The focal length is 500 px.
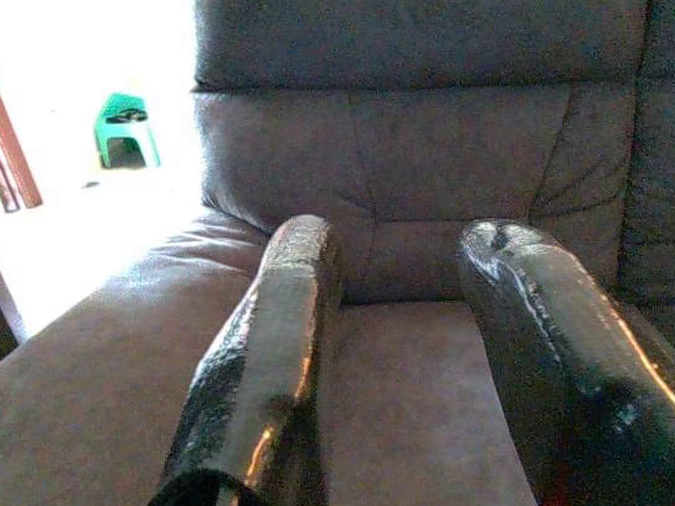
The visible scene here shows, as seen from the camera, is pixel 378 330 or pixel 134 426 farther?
pixel 378 330

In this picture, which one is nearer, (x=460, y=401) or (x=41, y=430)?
(x=41, y=430)

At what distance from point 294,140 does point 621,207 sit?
0.49 meters

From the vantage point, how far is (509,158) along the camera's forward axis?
0.70 m

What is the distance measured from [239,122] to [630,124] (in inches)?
22.41

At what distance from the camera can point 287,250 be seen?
0.254ft

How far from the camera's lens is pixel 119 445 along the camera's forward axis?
40.7 cm

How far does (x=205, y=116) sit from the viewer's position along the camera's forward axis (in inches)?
30.20

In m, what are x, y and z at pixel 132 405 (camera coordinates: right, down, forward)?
(-0.177, 0.131, 0.438)

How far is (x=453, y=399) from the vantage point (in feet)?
1.80

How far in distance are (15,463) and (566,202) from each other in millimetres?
696

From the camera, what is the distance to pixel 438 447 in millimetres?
498

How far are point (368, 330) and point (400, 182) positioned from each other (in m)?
0.21

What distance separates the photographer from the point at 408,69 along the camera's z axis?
27.30 inches

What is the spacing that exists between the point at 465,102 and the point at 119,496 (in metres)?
0.61

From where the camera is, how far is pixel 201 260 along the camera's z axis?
653 mm

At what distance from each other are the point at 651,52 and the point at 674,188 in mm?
195

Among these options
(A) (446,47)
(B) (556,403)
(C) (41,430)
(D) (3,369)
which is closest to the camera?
(B) (556,403)

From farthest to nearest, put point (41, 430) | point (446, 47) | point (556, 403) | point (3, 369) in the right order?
point (446, 47) → point (3, 369) → point (41, 430) → point (556, 403)

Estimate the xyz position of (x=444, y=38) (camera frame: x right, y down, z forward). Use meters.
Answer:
(0.147, -0.294, 0.667)

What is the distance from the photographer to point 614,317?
6.1 centimetres

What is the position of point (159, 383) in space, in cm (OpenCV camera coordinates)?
(-16.3, 11.9, 46.4)

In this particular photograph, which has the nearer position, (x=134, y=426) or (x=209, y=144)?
(x=134, y=426)
